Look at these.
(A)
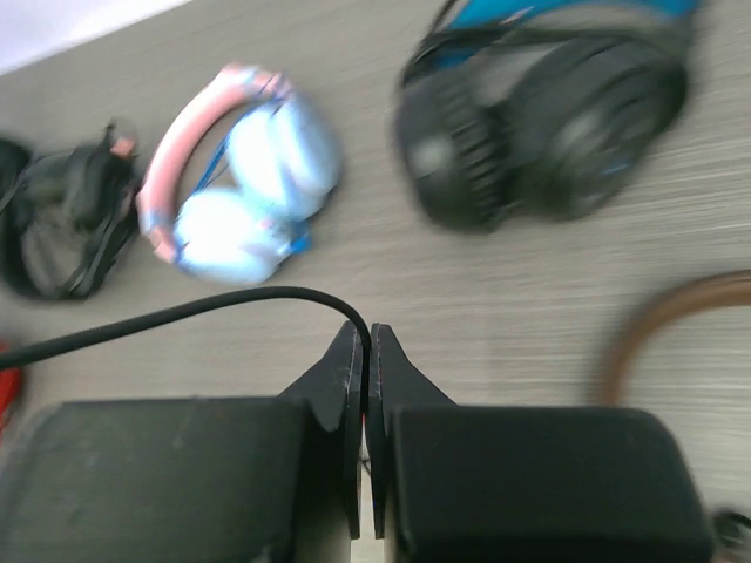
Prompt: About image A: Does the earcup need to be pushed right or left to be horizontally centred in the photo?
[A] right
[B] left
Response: A

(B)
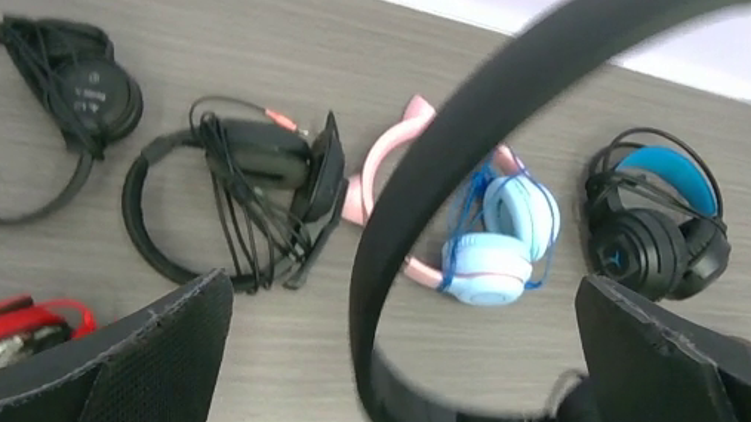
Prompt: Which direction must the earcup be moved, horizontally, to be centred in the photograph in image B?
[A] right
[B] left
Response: B

